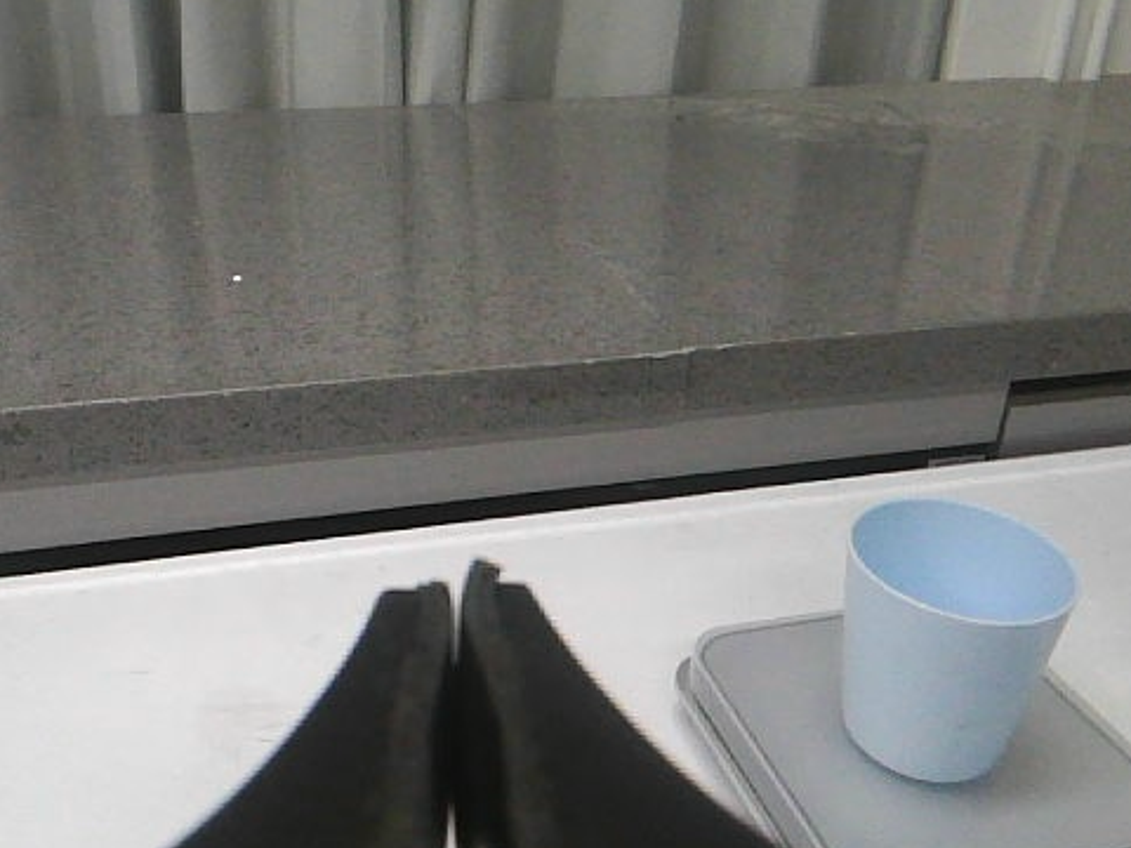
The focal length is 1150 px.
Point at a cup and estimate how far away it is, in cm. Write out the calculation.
Pixel: (934, 651)
Opposite edges: (947, 779), (967, 505)
Apparent span = √((967 − 947)² + (779 − 505)²) = 275 px
Real span ≈ 9.8 cm
Distance from the camera = focal length × real span ÷ apparent span = 1150 × 9.8 ÷ 275 = 41.0 cm
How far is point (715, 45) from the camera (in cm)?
126.5
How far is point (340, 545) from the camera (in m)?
0.622
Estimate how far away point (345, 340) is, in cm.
62.9
